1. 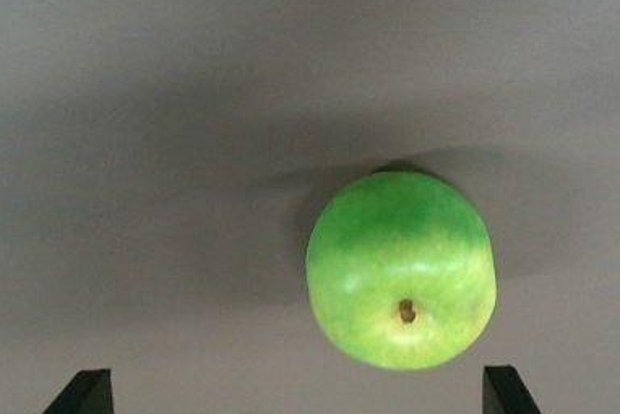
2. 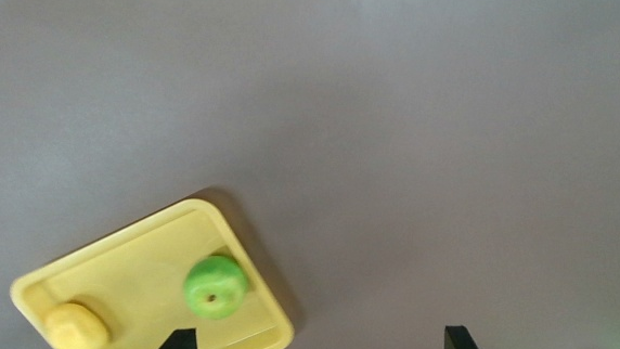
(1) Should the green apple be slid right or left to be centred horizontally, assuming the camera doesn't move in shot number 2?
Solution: right
